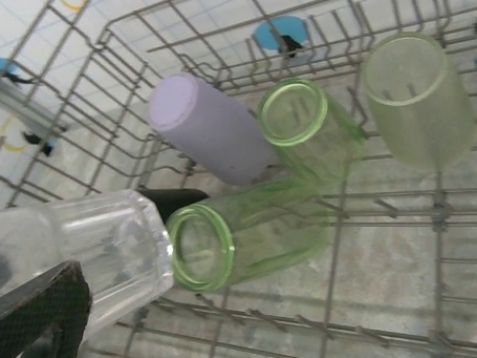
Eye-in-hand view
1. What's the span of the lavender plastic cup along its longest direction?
That's around 5.6 inches.
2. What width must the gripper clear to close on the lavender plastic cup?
2.8 inches or so.
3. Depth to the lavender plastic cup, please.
Somewhere near 14.8 inches.
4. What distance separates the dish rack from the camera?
Estimated at 14.2 inches.
